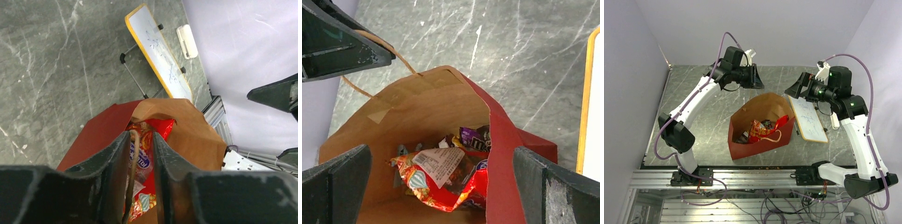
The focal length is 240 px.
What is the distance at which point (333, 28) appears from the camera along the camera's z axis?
0.22 metres

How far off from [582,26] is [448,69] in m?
0.30

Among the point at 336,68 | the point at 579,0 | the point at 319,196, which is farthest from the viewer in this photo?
the point at 579,0

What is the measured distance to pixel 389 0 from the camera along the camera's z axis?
2.380 ft

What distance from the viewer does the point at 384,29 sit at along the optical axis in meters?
0.72

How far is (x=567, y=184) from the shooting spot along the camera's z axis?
0.08m

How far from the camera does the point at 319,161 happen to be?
13.73 inches

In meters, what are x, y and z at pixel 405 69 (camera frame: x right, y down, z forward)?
(-0.123, -0.114, 0.649)

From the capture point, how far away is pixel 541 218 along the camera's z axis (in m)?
0.10

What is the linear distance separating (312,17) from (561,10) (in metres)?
0.41

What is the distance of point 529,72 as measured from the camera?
0.46 m

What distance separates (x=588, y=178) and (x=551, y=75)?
1.265 feet

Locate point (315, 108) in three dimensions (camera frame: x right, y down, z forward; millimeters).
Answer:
(-459, -10, 808)

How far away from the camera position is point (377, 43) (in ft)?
0.82

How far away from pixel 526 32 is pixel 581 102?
0.17m

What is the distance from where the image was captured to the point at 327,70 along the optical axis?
235mm

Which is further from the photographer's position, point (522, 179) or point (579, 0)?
point (579, 0)

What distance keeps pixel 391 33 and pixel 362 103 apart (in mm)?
230

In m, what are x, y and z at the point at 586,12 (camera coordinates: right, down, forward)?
(0.237, -0.173, 0.419)

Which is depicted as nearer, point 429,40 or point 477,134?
point 477,134

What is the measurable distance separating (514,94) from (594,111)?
204 mm

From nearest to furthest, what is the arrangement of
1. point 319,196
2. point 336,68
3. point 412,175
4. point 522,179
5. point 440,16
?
point 319,196
point 522,179
point 336,68
point 412,175
point 440,16

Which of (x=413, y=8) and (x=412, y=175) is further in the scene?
(x=413, y=8)
